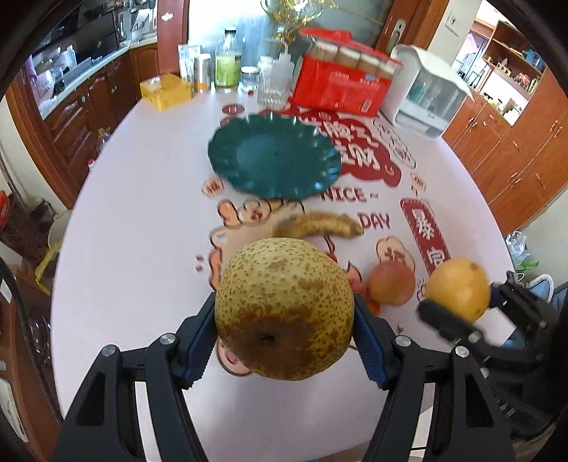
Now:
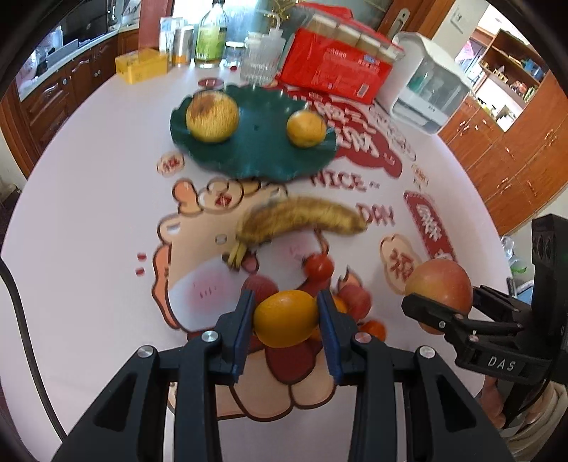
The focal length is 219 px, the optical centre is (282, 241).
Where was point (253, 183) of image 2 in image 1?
[277, 201]
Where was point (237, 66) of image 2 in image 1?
[253, 90]
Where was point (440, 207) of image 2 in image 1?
[436, 210]
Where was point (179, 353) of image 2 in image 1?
on the gripper
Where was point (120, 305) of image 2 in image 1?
[184, 293]
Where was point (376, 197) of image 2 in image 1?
[375, 205]
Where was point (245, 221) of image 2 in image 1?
[274, 231]
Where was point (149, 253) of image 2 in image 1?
[205, 255]
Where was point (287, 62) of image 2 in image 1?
[297, 86]
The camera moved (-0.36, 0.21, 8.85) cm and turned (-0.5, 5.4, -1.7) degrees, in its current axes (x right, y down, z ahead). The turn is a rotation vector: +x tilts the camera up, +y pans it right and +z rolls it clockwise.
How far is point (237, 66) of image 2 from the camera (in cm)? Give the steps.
In image 1: (253, 90)
Lens distortion: too large to triangulate
Estimated depth ≈ 41.7 cm
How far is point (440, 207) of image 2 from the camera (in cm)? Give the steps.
In image 1: (436, 210)
Lens distortion: too large to triangulate
Estimated depth ≈ 36.2 cm
